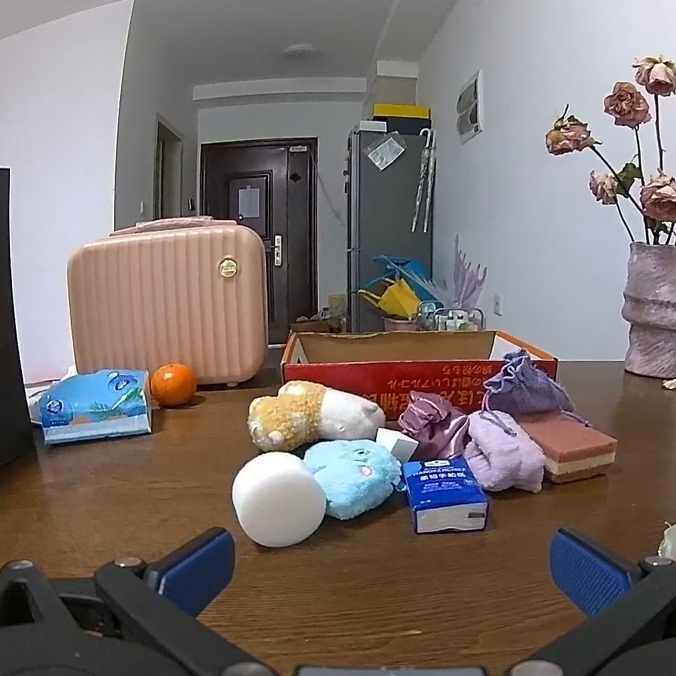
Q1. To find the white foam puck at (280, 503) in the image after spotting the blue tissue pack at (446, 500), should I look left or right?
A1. left

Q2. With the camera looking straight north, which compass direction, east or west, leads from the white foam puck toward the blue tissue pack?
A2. east

